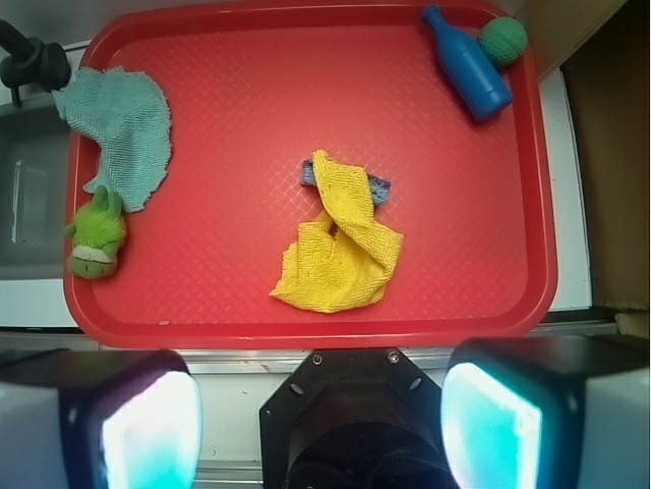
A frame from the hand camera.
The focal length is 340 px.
What's the z-distance of the surface at 387,78 from the camera (metres)? Round it. Leave out the unit. -> 0.30
Compute the depth of the green plush toy seen at 97,237 in camera coordinates. Use metres. Round it. Leave out the unit. -> 0.27
Checking: how far is the surface at 96,84 from my camera right now (metres)? Round it. Leave out the unit. -> 0.29
If I'm looking through this camera, how far away is the surface at 179,73 (metres)? Round it. Leave out the unit. -> 0.30
distance camera the surface at 512,108
Use metres. Round it. Leave out the unit. -> 0.30
